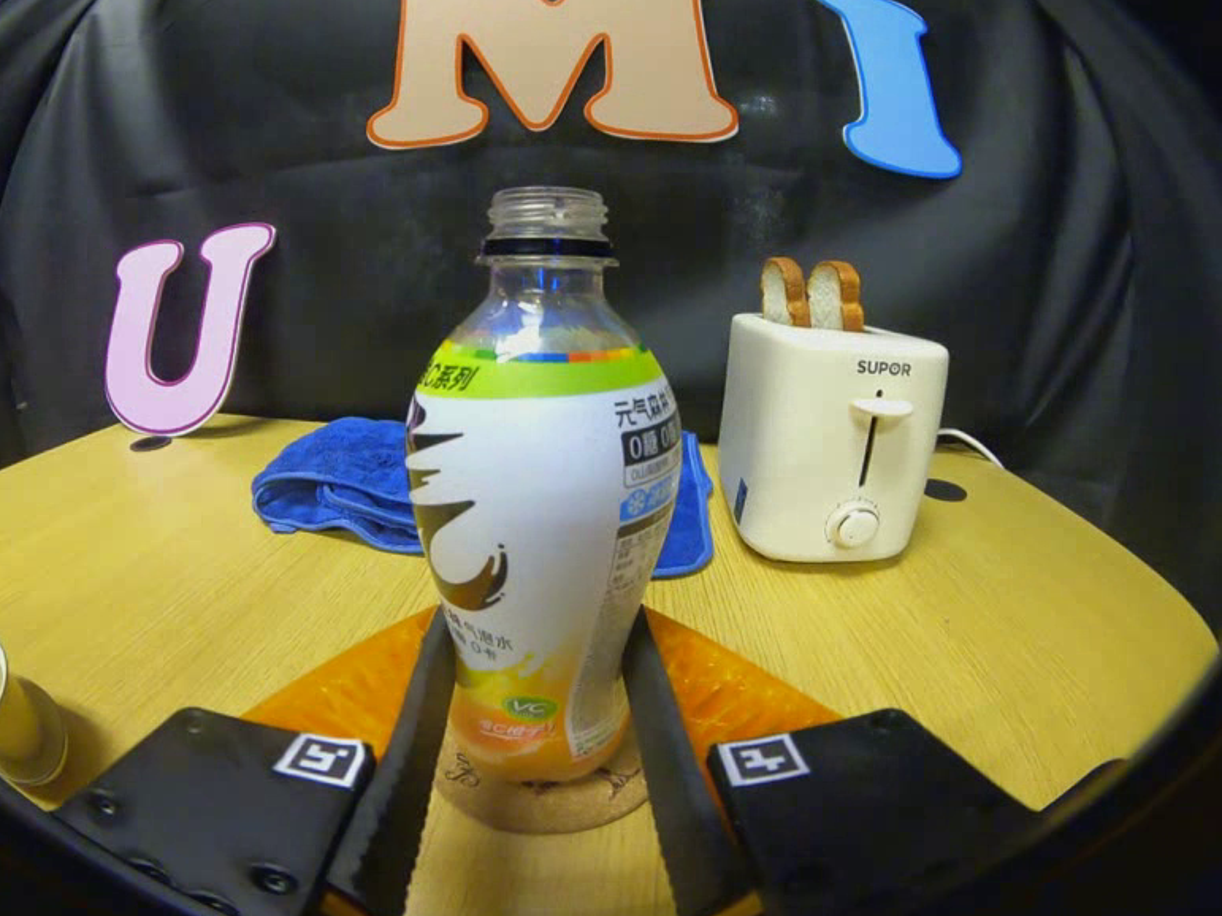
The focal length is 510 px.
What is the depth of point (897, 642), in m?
0.21
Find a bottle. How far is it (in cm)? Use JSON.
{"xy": [539, 461], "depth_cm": 9.0}
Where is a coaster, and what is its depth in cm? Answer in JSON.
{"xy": [462, 782], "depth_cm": 14.1}
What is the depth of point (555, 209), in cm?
9.8
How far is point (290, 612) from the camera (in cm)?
25.5
